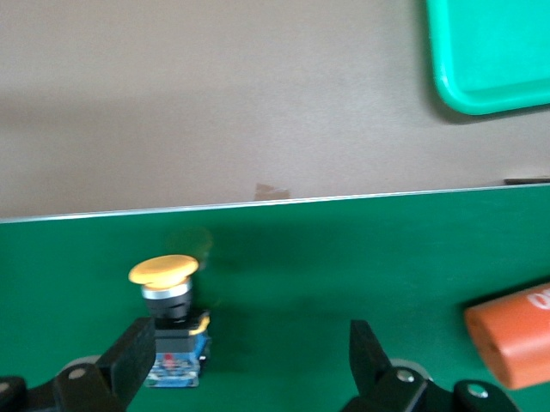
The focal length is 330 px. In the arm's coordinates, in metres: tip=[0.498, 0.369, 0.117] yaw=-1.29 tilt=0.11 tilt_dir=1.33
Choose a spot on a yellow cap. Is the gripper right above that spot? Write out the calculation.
Yellow cap: at (163, 272)
Where the gripper would land: (267, 294)
Gap right in the picture ≈ -0.060 m
Gap up in the picture ≈ 0.019 m
Picture right, in the arm's axes = (cos(yaw), sin(yaw)) = (cos(-1.29), sin(-1.29)) = (0.277, -0.961)
Picture up, in the arm's axes = (-sin(yaw), cos(yaw)) = (0.961, 0.277)
Move = gap right × picture right + gap up × picture up = -0.060 × (0.277, -0.961) + 0.019 × (0.961, 0.277) = (0.002, 0.063) m
Target = tip + move = (0.498, 0.369) + (0.002, 0.063) = (0.500, 0.432) m
Distance to move = √(0.002² + 0.063²) = 0.063 m
Lined up (within 0.02 m)? 0.063 ≥ 0.02, so no
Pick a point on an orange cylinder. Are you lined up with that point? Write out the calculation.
Orange cylinder: at (509, 326)
Where the gripper would land: (267, 294)
Gap right in the picture ≈ 0.137 m
Gap up in the picture ≈ -0.009 m
Picture right, in the arm's axes = (cos(yaw), sin(yaw)) = (cos(-1.29), sin(-1.29)) = (0.277, -0.961)
Picture up, in the arm's axes = (-sin(yaw), cos(yaw)) = (0.961, 0.277)
Move = gap right × picture right + gap up × picture up = 0.137 × (0.277, -0.961) + (-0.009) × (0.961, 0.277) = (0.029, -0.134) m
Target = tip + move = (0.498, 0.369) + (0.029, -0.134) = (0.527, 0.235) m
Distance to move = √(0.029² + (-0.134)²) = 0.137 m
Lined up (within 0.02 m)? 0.137 ≥ 0.02, so no
